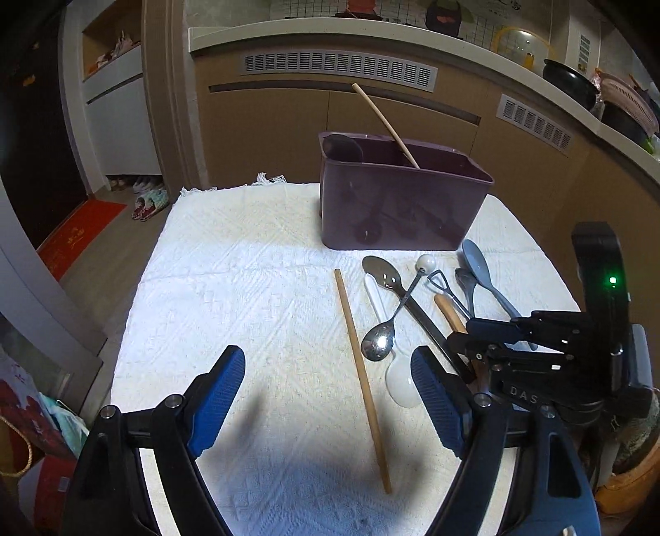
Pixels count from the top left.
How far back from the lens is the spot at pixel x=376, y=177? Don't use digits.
twenty-one centimetres
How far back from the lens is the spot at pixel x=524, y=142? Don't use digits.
fifty centimetres
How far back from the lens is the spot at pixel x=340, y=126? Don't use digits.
sixty-seven centimetres
